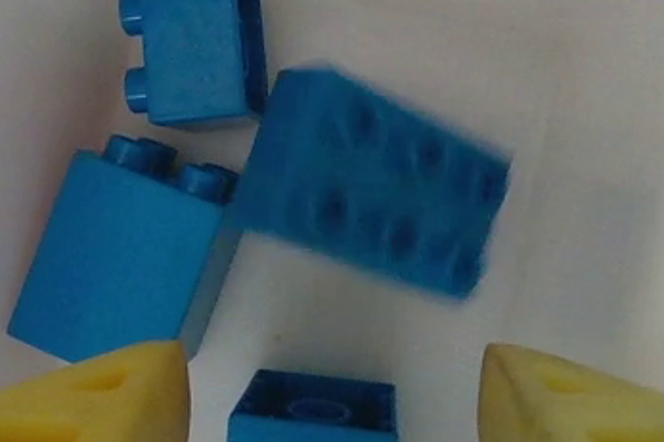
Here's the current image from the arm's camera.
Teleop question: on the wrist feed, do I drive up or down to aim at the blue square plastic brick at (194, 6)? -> Up.
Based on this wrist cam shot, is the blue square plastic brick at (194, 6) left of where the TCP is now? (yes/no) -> Yes.
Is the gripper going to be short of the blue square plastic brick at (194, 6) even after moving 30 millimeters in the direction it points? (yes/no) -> Yes.
